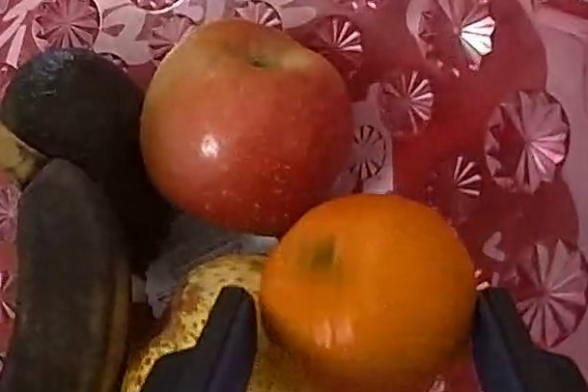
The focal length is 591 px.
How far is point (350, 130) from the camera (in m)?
0.177
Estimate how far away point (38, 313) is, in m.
0.133
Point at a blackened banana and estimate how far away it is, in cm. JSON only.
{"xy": [67, 303], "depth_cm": 13.5}
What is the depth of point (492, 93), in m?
0.171
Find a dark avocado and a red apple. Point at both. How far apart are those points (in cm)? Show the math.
Dark avocado: pixel (67, 100), depth ≈ 17.0 cm
Red apple: pixel (245, 125), depth ≈ 16.1 cm
Offset across the image ≈ 6.2 cm
Depth offset = 17.0 - 16.1 = 0.9 cm
Straight-line distance = sqrt(offset across the image^2 + depth offset^2) = sqrt(6.2^2 + 0.9^2) = 6.3 cm
